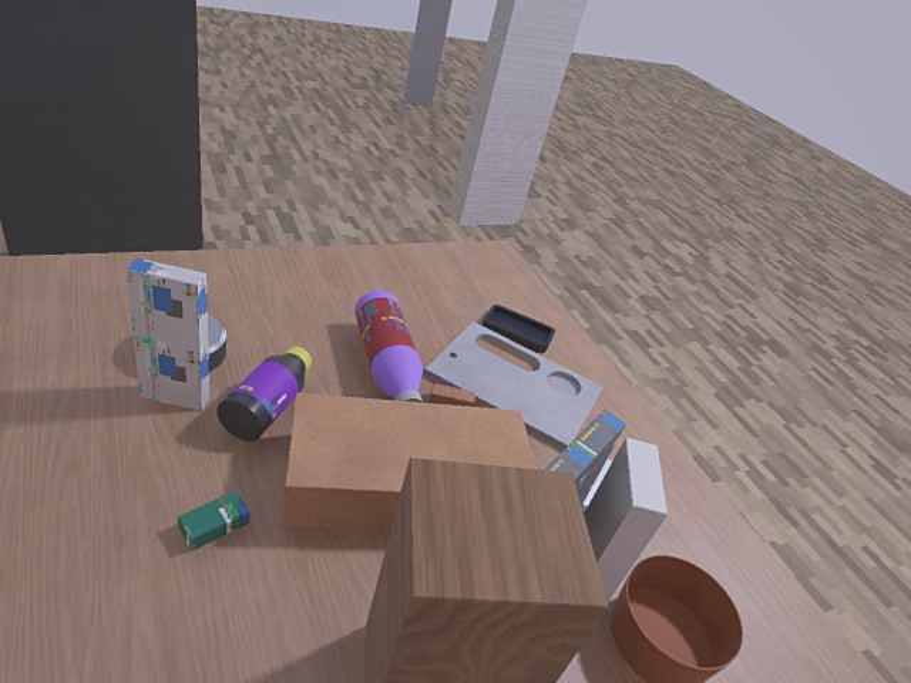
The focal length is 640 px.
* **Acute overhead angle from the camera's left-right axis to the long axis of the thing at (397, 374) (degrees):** 73
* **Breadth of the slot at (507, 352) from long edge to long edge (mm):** 35
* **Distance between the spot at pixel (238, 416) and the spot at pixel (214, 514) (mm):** 106
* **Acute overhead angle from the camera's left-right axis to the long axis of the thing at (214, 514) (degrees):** 41
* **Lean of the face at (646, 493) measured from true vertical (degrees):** 90
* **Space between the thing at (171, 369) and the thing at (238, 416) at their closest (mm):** 27
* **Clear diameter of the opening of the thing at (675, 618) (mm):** 101
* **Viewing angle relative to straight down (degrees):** 53
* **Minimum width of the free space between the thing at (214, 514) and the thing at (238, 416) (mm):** 68
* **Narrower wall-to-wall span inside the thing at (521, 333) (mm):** 41
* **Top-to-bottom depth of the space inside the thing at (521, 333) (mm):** 8
